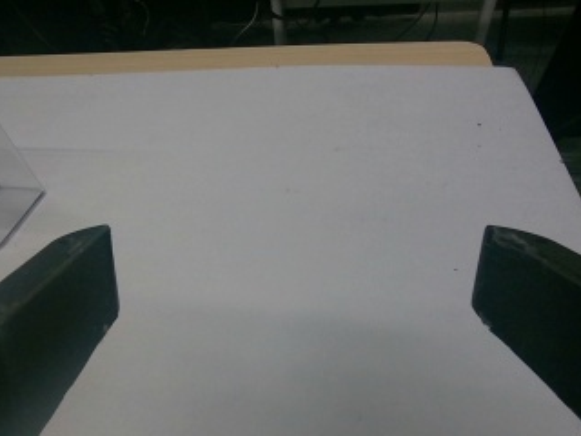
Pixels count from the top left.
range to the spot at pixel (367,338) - 0.18 metres
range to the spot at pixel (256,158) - 0.28 metres
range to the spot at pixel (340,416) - 0.16 metres
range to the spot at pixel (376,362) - 0.18 metres
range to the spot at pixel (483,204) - 0.24 metres
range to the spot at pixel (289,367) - 0.18 metres
